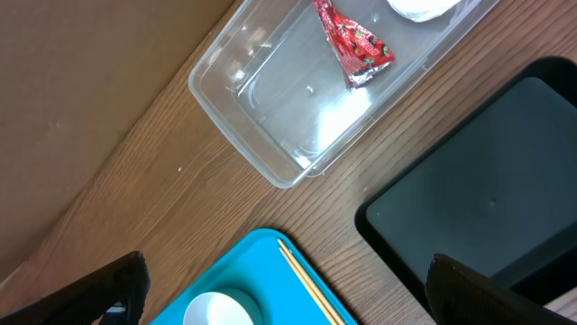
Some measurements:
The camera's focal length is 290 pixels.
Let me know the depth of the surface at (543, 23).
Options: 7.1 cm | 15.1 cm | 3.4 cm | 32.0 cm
32.0 cm
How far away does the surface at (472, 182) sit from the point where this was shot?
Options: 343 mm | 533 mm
343 mm
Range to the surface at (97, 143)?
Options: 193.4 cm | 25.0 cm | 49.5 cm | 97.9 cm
49.5 cm
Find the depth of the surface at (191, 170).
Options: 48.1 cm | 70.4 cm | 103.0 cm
48.1 cm
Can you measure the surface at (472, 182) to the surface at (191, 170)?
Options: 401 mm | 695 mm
401 mm
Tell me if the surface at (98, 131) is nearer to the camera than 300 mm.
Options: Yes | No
No
